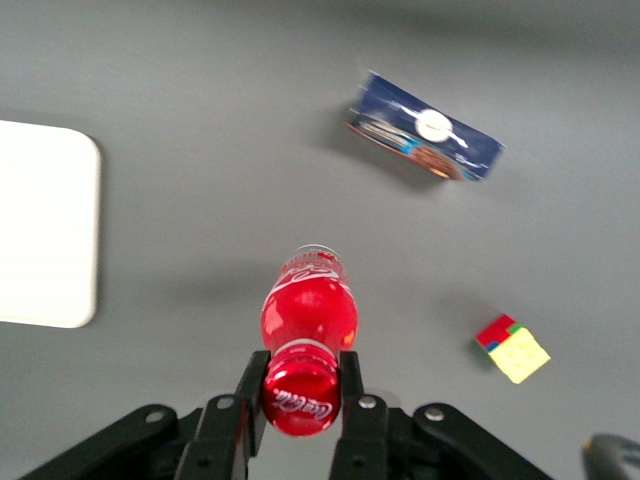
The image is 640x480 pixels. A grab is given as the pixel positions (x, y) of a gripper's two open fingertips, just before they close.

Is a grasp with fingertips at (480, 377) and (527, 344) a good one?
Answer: No

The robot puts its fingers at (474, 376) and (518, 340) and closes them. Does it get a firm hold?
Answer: No

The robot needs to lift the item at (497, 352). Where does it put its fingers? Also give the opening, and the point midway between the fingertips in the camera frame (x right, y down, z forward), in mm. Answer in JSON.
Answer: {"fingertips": [[486, 365], [530, 328]], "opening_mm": 78, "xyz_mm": [250, 146, 522]}

